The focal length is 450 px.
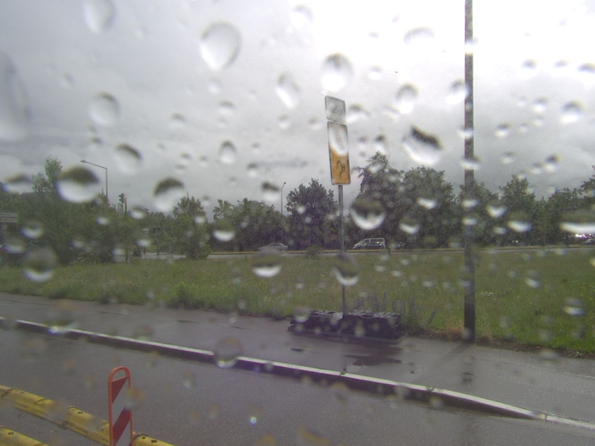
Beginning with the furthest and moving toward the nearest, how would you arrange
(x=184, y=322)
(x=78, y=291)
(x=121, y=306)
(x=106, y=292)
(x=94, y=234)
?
1. (x=94, y=234)
2. (x=78, y=291)
3. (x=106, y=292)
4. (x=121, y=306)
5. (x=184, y=322)

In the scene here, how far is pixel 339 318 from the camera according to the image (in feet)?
22.4

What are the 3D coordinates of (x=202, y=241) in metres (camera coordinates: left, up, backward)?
(6.94, -1.30, -32.78)

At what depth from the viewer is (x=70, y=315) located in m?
8.99

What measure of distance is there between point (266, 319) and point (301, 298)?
133 centimetres

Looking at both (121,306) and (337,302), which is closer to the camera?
(337,302)

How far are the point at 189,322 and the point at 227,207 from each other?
205 ft

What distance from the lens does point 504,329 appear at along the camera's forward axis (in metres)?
6.86

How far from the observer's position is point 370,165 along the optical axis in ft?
154

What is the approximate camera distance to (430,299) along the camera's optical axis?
1039cm

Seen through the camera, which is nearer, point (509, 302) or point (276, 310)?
point (276, 310)

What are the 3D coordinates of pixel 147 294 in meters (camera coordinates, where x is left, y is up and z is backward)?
(3.62, -1.64, -10.74)

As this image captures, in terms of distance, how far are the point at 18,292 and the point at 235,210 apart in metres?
58.6

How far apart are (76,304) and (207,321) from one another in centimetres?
420

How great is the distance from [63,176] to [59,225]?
280 cm

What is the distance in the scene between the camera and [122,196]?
1744 inches

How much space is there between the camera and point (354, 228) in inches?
2914

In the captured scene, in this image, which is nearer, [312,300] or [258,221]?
[312,300]

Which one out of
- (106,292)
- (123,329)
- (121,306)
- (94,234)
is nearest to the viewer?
(123,329)

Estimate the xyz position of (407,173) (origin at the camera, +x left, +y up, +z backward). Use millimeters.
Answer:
(-11250, 4828, -45892)

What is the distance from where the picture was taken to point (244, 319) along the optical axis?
8.25 meters

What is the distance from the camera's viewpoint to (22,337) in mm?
7411

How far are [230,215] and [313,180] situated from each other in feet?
45.6
